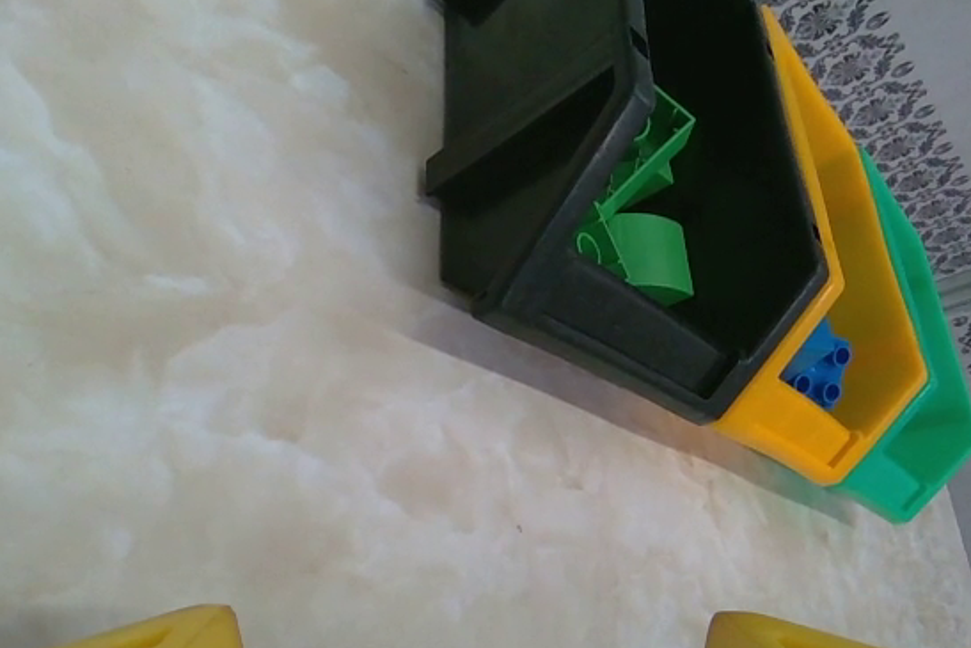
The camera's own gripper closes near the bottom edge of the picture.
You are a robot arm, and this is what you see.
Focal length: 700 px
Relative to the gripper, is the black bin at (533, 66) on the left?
Nope
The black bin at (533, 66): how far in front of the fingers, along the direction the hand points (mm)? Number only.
155
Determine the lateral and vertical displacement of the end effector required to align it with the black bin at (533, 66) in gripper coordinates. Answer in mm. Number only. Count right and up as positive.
17, 67
